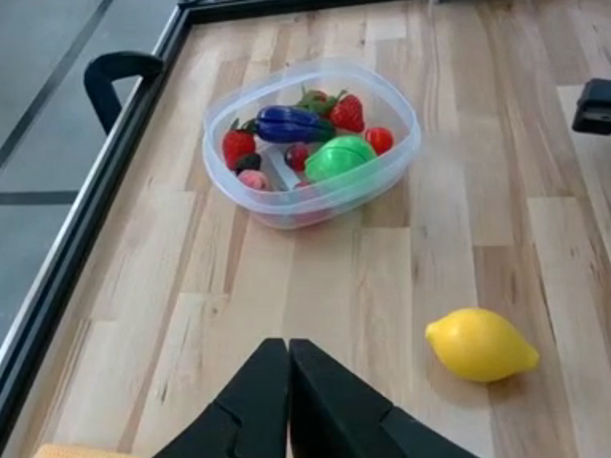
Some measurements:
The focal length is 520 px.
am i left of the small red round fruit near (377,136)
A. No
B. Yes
B. Yes
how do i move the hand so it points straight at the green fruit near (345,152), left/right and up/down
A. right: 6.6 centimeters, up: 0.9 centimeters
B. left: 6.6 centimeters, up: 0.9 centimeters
A. right: 6.6 centimeters, up: 0.9 centimeters
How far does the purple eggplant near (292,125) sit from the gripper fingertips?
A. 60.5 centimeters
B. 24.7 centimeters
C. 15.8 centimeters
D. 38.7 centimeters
D. 38.7 centimeters
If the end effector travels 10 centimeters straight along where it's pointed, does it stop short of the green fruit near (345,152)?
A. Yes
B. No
A. Yes
